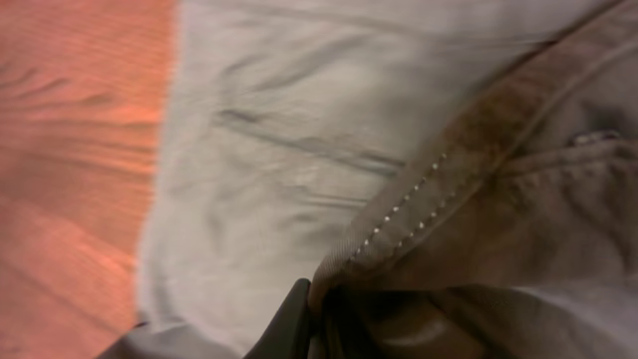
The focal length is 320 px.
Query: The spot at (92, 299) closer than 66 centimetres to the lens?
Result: yes
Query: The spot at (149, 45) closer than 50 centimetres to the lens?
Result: yes
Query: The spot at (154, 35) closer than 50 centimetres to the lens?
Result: yes
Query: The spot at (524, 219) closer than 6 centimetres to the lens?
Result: no
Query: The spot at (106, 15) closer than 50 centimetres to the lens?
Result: yes
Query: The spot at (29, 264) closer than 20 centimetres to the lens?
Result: no
